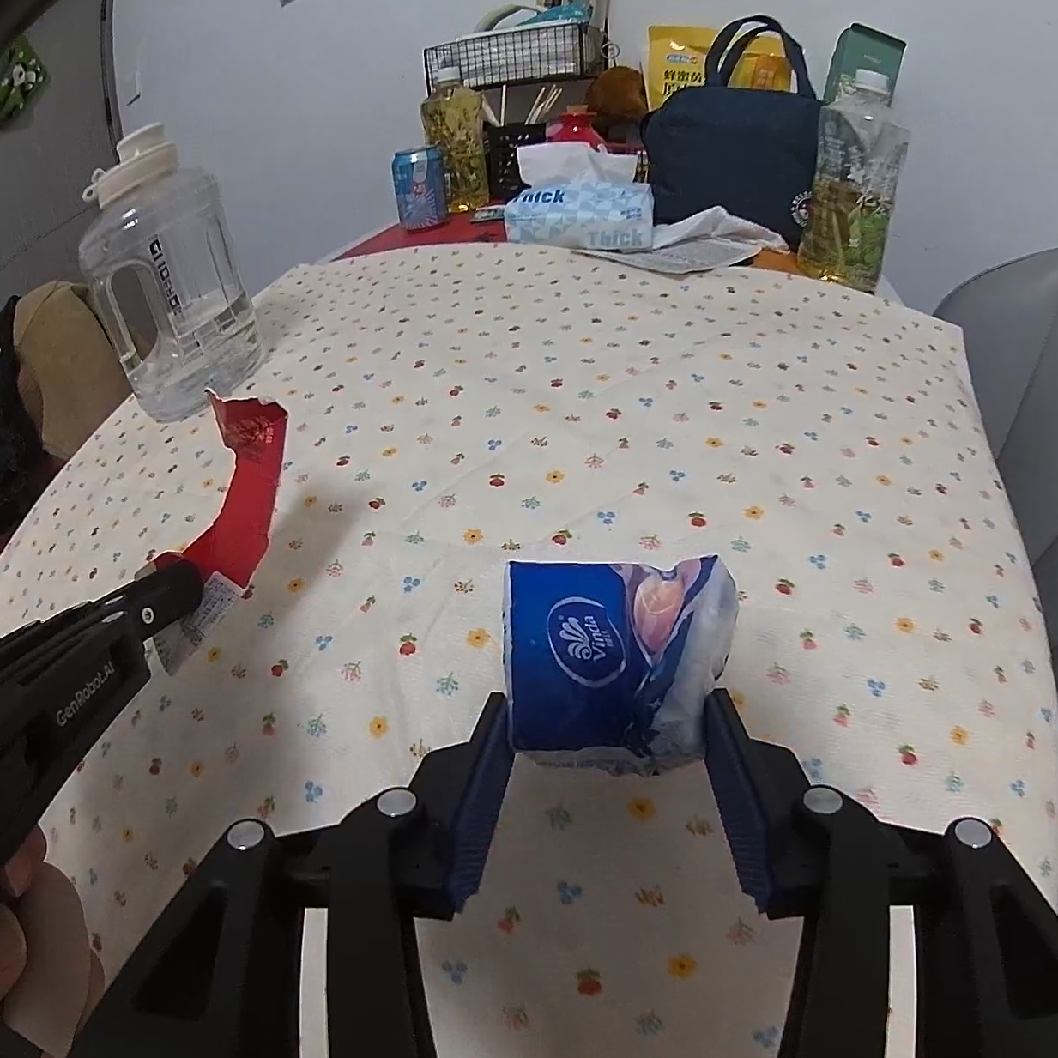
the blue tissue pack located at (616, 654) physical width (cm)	5.1
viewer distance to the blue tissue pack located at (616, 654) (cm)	12.0
